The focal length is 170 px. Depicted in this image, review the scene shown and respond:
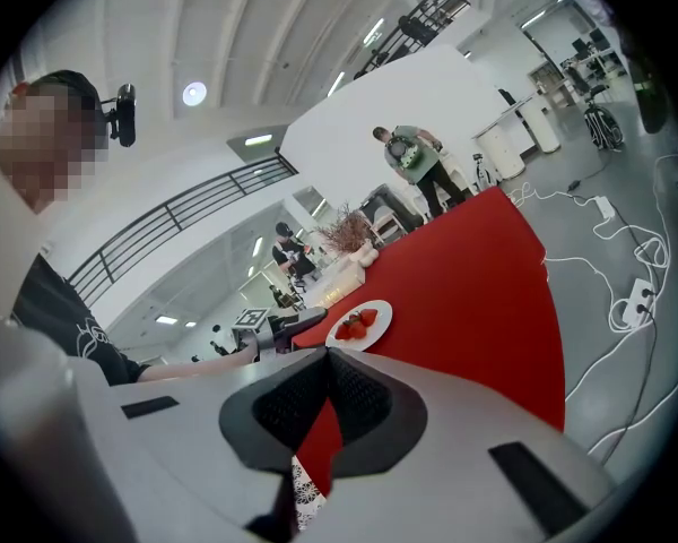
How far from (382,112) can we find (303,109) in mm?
4504

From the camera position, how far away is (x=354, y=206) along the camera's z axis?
3543mm

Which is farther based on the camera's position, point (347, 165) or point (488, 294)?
point (347, 165)

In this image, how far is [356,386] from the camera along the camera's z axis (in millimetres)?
80

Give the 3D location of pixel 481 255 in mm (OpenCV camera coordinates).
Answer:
(238, -26, 239)

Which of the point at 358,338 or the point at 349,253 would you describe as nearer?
the point at 358,338

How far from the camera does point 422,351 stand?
196 millimetres

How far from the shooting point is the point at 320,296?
2.038ft

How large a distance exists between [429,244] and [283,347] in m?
0.420

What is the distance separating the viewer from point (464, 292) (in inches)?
8.48

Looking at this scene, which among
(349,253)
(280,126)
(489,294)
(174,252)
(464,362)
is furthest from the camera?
(280,126)

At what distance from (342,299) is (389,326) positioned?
295 mm

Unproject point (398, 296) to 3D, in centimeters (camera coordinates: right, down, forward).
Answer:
(12.3, 5.3, 34.4)

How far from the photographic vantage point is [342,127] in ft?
8.694

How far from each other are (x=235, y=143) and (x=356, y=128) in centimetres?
327.4

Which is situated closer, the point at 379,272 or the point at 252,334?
the point at 252,334

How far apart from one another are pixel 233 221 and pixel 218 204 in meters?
0.580

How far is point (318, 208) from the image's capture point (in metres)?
4.430

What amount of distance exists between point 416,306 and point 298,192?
4.133m

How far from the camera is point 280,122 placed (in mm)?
3997

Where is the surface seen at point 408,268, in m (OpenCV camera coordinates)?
(0.174, -0.007, 0.413)

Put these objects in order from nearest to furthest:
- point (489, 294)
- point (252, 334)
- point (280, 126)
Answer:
point (489, 294) → point (252, 334) → point (280, 126)

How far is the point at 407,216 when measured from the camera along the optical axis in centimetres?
275.1
